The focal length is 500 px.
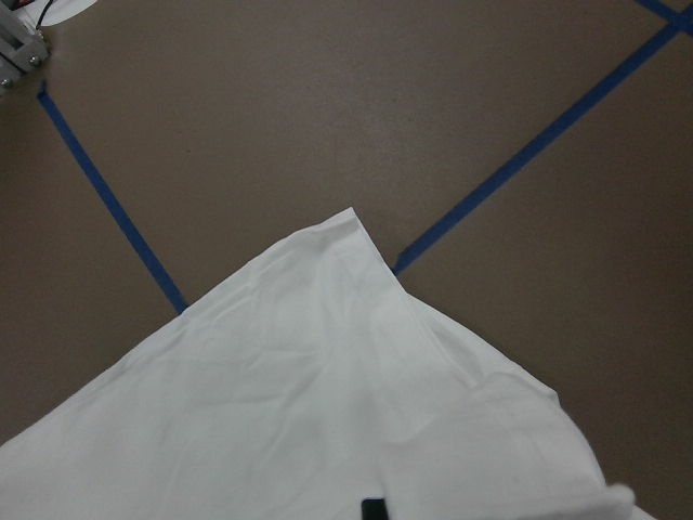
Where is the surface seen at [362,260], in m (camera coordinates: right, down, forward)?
(0.010, 0.001, 0.336)

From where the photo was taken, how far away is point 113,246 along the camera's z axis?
38.9cm

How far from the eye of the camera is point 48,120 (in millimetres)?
448

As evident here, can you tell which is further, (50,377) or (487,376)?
(50,377)

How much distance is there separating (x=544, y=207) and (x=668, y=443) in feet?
0.50

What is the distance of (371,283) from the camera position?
330 mm

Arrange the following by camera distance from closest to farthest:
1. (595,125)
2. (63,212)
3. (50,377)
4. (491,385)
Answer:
(491,385) < (595,125) < (50,377) < (63,212)

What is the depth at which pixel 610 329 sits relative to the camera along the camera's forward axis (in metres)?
0.29

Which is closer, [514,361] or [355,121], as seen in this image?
[514,361]

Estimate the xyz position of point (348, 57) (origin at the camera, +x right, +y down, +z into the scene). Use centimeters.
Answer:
(0.0, -16.0, 40.0)

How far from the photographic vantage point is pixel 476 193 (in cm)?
33.9

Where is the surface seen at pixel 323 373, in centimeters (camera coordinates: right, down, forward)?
(-1.6, 7.3, 31.9)

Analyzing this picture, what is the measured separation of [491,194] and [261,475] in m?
0.23

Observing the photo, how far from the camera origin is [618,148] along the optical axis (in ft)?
1.08

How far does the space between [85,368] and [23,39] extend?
0.30 metres

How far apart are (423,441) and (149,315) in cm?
21.2

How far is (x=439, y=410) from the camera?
29.6 cm

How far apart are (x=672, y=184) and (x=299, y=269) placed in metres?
0.24

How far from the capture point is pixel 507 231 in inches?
12.81

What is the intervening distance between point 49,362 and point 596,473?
0.37 m

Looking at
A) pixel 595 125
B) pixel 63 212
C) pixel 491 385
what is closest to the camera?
pixel 491 385

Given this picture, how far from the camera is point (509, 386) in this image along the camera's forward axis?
0.953 ft
